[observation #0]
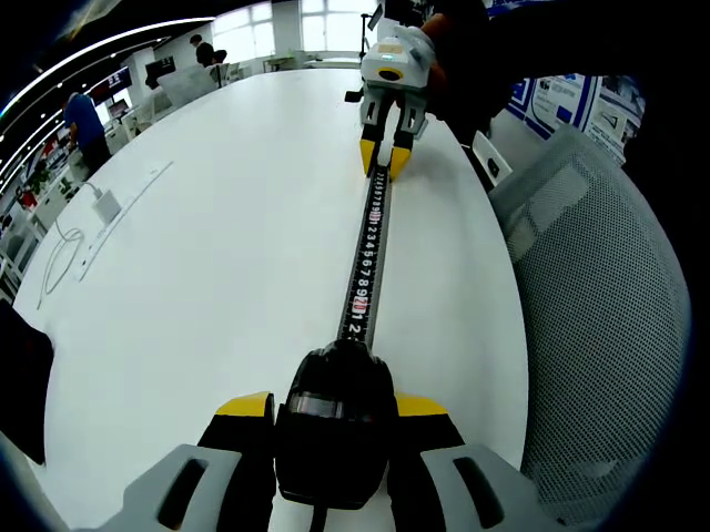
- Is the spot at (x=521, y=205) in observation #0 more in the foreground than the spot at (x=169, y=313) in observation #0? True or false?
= false
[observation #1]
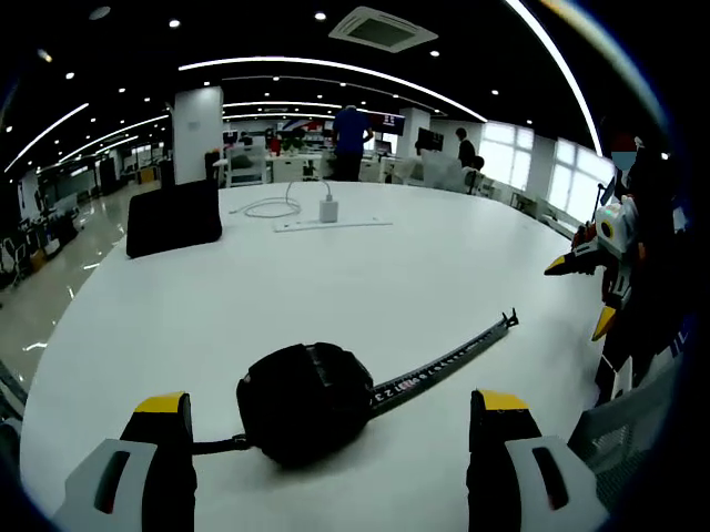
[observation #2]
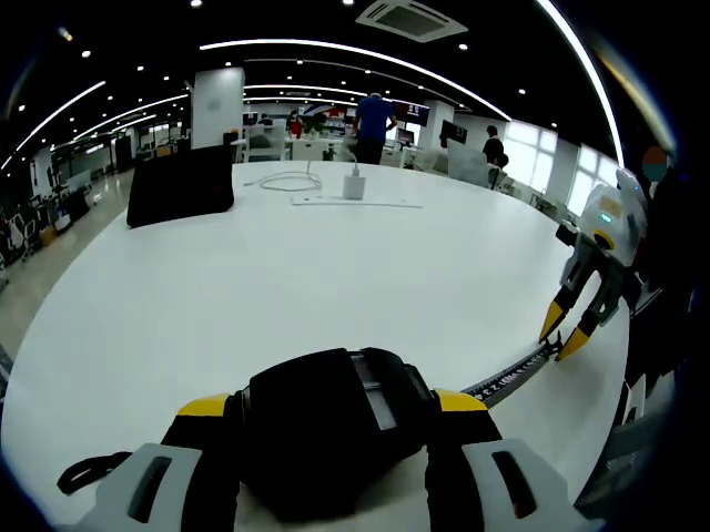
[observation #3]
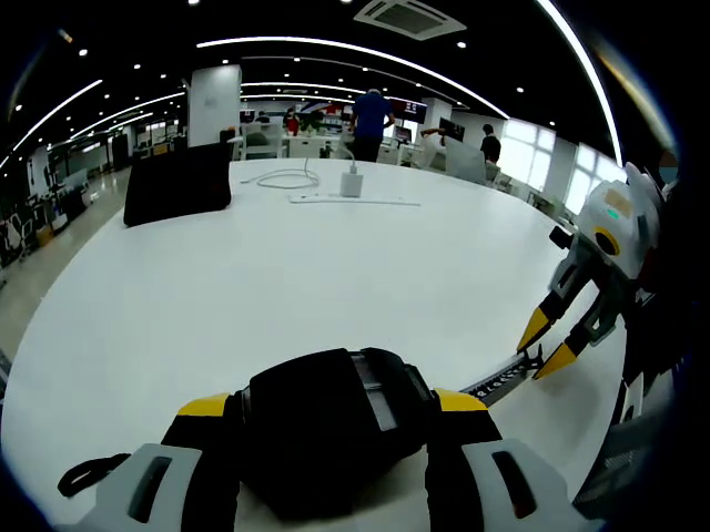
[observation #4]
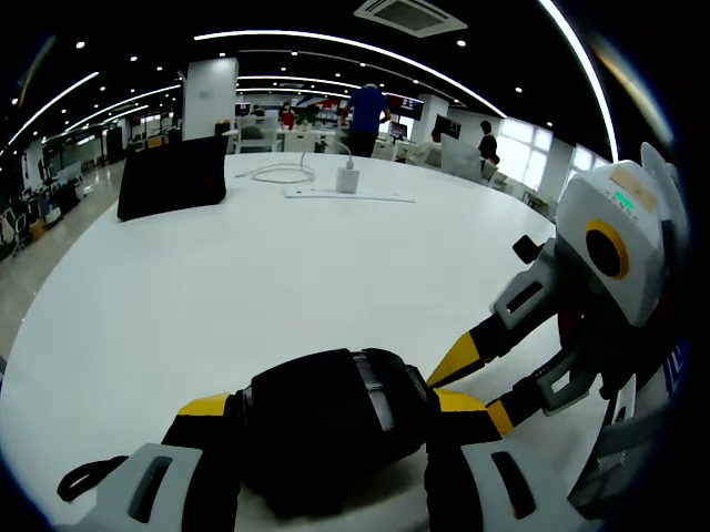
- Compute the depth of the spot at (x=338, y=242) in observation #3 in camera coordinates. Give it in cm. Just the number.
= 31.2
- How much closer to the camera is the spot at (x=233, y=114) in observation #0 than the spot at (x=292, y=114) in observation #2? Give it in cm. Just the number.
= 408.6
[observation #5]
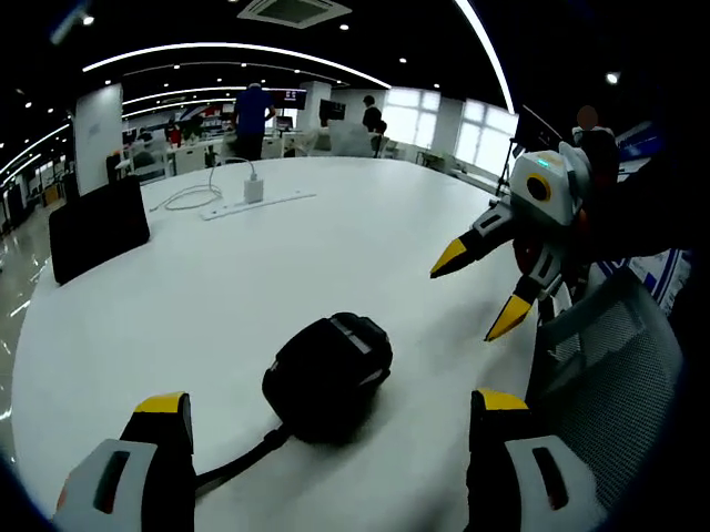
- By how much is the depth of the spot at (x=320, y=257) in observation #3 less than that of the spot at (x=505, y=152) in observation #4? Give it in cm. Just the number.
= 369.0
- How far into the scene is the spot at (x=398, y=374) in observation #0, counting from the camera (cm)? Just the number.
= 16.1
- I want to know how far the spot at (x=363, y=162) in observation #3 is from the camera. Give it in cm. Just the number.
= 95.6
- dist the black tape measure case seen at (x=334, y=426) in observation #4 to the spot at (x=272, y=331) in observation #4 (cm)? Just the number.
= 13.2
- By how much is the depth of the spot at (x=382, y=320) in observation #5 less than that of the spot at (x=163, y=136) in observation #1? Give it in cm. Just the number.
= 337.2
